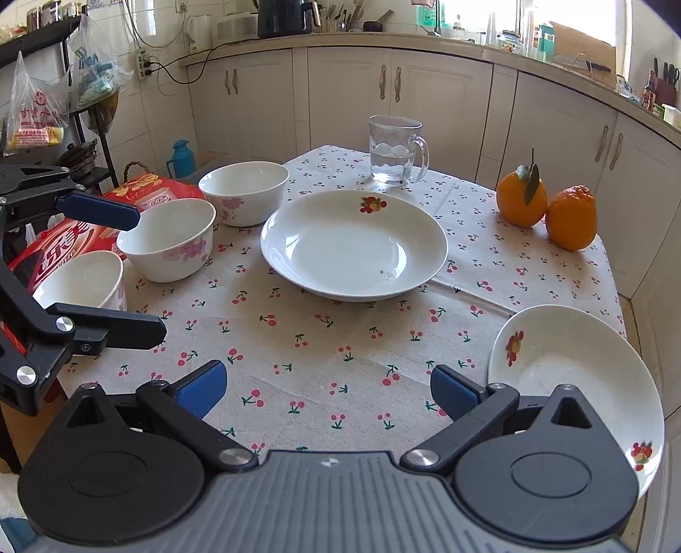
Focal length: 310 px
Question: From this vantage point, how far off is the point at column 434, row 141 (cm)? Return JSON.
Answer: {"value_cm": 104.4}

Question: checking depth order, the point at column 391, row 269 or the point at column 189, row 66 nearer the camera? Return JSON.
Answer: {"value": "point at column 391, row 269"}

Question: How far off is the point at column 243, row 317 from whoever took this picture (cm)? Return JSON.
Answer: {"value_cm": 26.2}

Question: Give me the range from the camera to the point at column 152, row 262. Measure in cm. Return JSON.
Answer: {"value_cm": 25.3}

